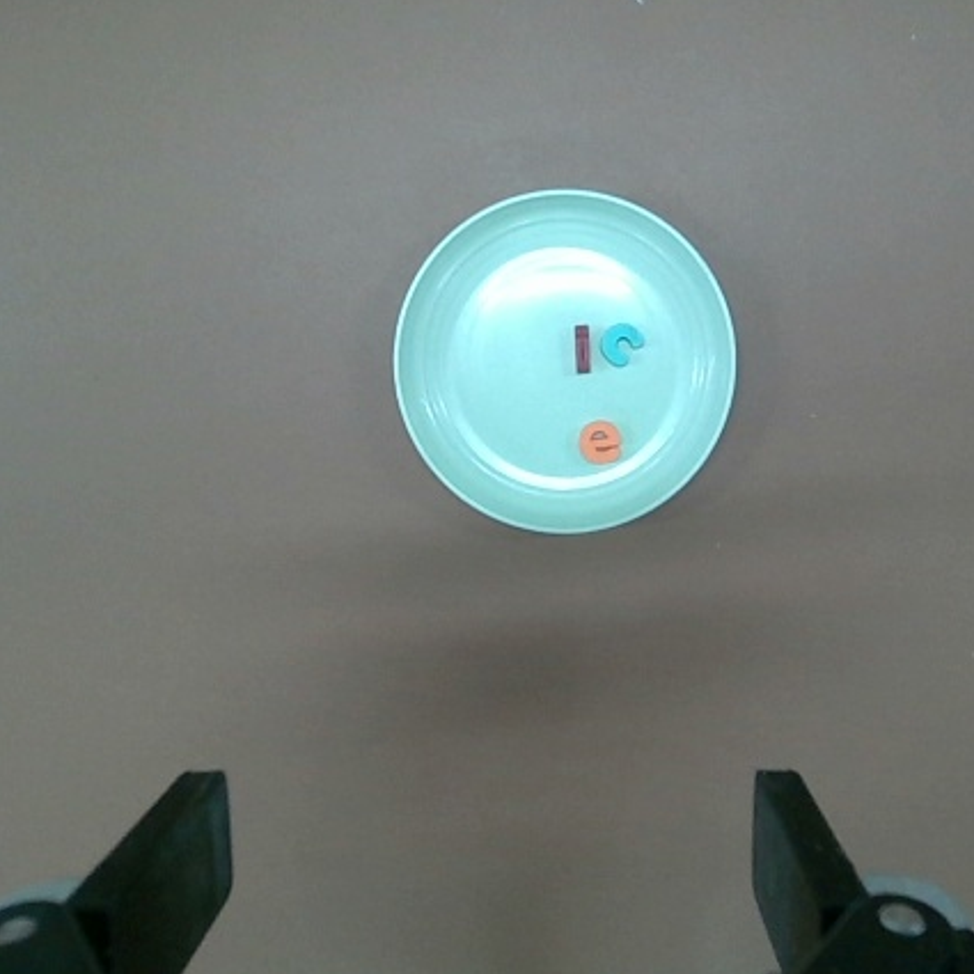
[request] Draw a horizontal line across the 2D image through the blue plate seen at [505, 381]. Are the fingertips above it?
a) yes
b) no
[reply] b
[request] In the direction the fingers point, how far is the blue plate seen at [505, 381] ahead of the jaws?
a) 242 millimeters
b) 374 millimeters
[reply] b
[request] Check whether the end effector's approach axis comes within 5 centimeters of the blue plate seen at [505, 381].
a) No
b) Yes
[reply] a
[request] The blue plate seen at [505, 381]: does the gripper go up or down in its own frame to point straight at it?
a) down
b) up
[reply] b
